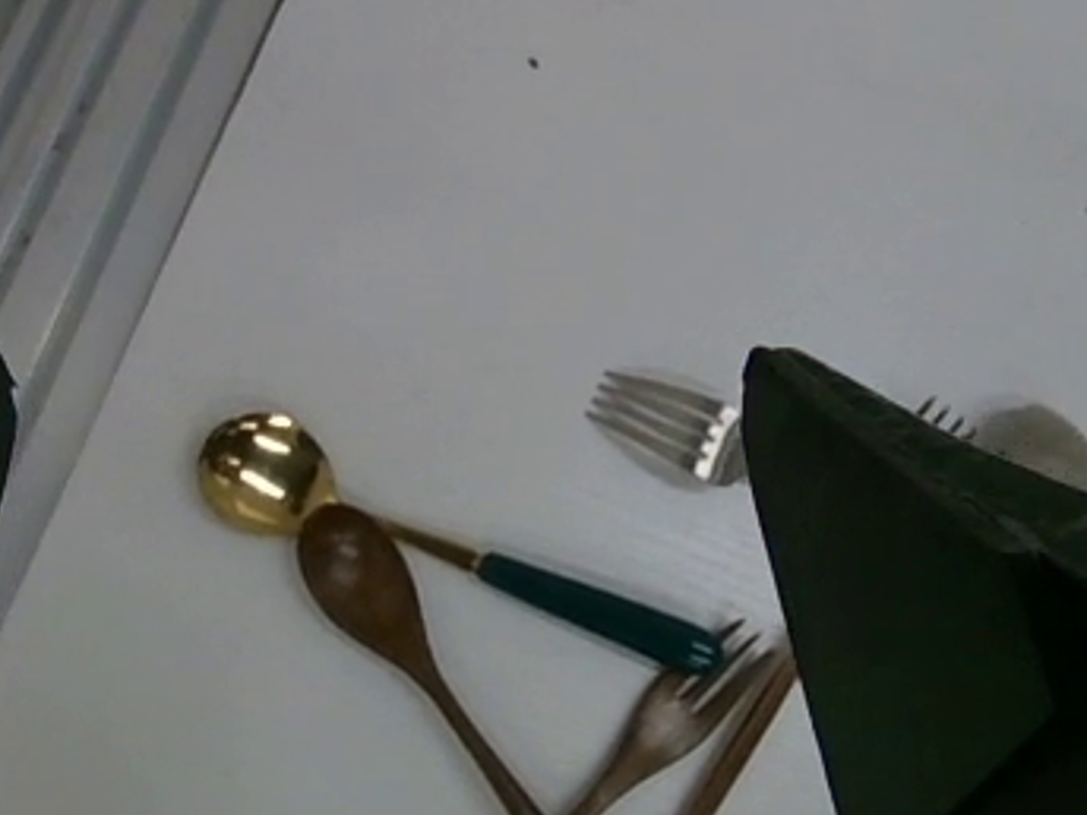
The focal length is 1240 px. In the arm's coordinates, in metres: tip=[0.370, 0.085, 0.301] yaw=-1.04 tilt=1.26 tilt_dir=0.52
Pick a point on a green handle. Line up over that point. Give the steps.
Green handle: pixel (620, 620)
Where the gripper would land: (356, 589)
Offset right in the image ≈ 0.087 m
Offset up in the image ≈ -0.009 m
Image right, in the arm's axes = (cos(yaw), sin(yaw)) = (cos(-1.04), sin(-1.04)) = (0.506, -0.862)
Image up, in the arm's axes = (-sin(yaw), cos(yaw)) = (0.862, 0.506)
Move = offset right × image right + offset up × image up = 0.087 × (0.506, -0.862) + (-0.009) × (0.862, 0.506) = (0.036, -0.080) m
New position = tip + move = (0.370, 0.085) + (0.036, -0.080) = (0.406, 0.005) m
Distance to move = √(0.036² + (-0.080)²) = 0.088 m
Already lined up (within 0.02 m)? 0.088 ≥ 0.02, so no
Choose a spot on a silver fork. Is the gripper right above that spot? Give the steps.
Silver fork: pixel (665, 415)
Where the gripper would land: (356, 589)
Offset right in the image ≈ 0.108 m
Offset up in the image ≈ 0.061 m
Image right, in the arm's axes = (cos(yaw), sin(yaw)) = (cos(-1.04), sin(-1.04)) = (0.506, -0.862)
Image up, in the arm's axes = (-sin(yaw), cos(yaw)) = (0.862, 0.506)
Move = offset right × image right + offset up × image up = 0.108 × (0.506, -0.862) + 0.061 × (0.862, 0.506) = (0.107, -0.062) m
New position = tip + move = (0.370, 0.085) + (0.107, -0.062) = (0.477, 0.023) m
Distance to move = √(0.107² + (-0.062)²) = 0.124 m
Lined up (within 0.02 m)? 0.124 ≥ 0.02, so no
